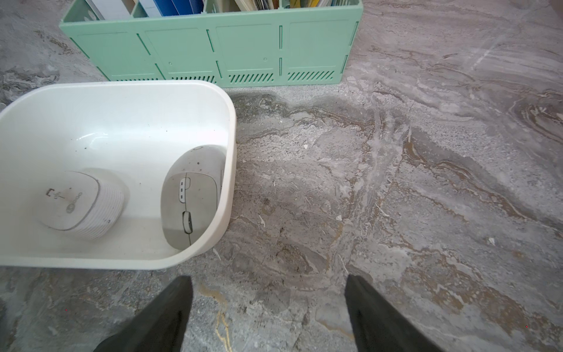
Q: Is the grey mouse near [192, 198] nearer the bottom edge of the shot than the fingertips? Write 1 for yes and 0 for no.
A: 0
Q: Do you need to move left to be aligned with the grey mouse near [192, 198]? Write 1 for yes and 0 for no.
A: 1
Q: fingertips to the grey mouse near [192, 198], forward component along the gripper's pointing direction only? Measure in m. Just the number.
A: 0.092
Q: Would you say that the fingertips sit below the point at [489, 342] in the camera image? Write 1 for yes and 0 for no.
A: 0
